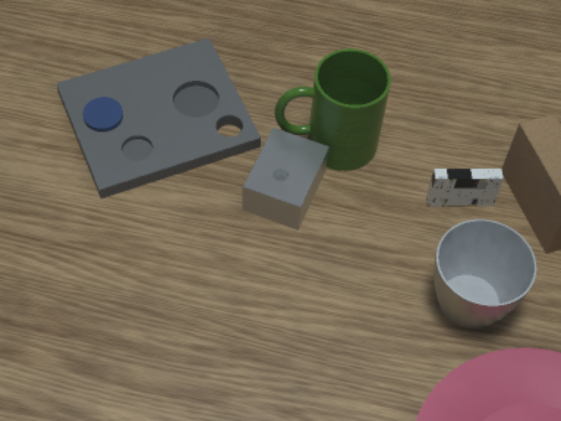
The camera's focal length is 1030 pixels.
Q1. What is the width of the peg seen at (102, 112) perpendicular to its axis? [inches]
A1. 1.6 inches

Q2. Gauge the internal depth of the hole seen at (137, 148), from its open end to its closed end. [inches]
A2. 0.3 inches

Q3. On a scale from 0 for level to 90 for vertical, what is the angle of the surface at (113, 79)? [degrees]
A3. 0 deg

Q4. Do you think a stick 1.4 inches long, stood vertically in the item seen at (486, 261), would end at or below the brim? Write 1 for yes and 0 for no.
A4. 1

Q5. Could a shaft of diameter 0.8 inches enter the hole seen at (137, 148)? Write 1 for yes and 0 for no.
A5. 1

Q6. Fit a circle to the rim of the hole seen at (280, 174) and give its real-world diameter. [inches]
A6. 0.6 inches

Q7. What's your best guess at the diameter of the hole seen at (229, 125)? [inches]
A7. 1.1 inches

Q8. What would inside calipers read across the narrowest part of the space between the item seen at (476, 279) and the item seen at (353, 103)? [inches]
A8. 5.3 inches

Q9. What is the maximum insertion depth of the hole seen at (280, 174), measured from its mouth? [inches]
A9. 0.4 inches

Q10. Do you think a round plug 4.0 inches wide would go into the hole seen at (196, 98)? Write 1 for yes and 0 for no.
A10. 0

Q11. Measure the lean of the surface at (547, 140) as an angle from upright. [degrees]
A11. 90 deg

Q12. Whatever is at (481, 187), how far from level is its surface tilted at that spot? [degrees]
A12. 90 deg

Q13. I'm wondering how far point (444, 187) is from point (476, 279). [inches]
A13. 3.7 inches

